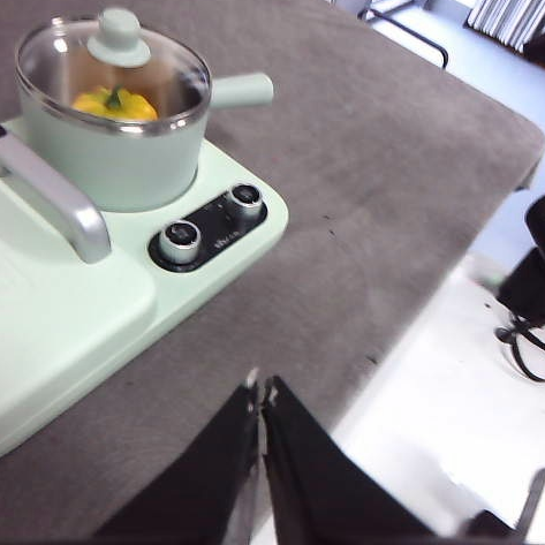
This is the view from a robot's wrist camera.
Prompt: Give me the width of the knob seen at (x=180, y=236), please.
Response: 3.2 cm

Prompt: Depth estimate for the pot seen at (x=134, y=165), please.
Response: 41.6 cm

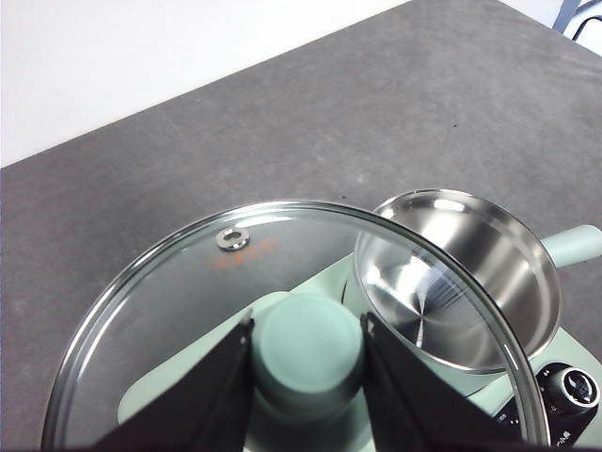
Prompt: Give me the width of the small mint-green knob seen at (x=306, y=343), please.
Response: 2.7 cm

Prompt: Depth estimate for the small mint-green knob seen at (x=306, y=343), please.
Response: 10.7 cm

